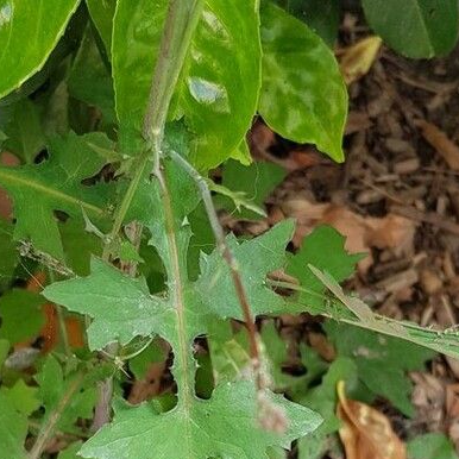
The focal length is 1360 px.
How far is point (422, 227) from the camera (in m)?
0.781
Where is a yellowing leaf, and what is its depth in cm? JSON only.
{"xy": [371, 447], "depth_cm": 74.2}
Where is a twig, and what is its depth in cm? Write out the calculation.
Pixel: (232, 270)
Opposite edges: (175, 151), (268, 387)
Apparent span = √((268 - 175)² + (387 - 151)²) = 254 px
Actual span ≈ 7.5 cm
Depth = focal length · actual span / apparent span = 1360 · 7.5 / 254 = 40.2 cm
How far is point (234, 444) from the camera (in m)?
0.480
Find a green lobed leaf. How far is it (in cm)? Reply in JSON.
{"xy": [190, 413], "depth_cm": 48.3}
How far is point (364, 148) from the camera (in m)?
0.778
